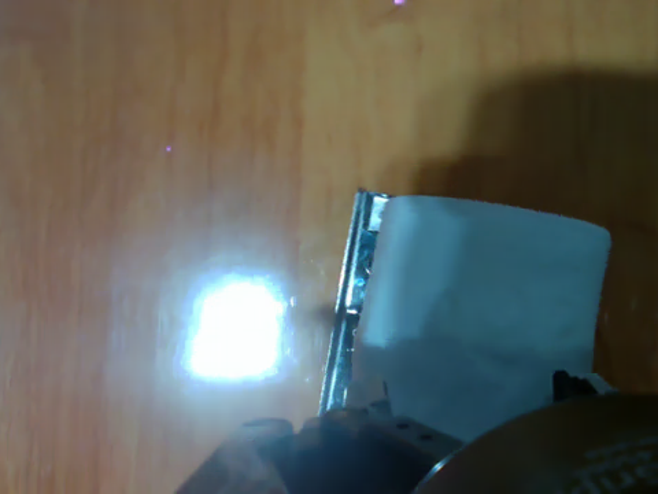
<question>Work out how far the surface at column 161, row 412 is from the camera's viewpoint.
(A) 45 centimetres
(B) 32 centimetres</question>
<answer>B</answer>
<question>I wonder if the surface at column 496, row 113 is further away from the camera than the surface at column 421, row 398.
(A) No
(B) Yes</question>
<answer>B</answer>
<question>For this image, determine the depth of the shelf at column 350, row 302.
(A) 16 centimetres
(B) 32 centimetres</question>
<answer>B</answer>
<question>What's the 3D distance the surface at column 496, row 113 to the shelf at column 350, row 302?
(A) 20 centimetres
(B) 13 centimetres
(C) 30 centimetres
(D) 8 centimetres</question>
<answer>B</answer>
